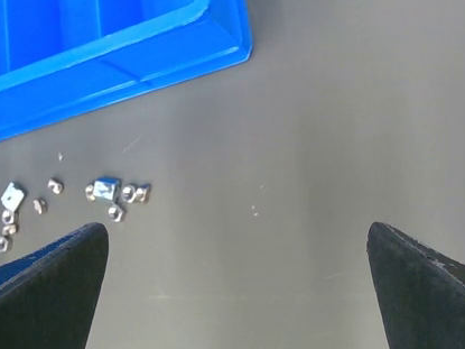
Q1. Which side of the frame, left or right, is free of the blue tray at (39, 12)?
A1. right

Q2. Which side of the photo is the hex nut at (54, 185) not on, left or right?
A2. right

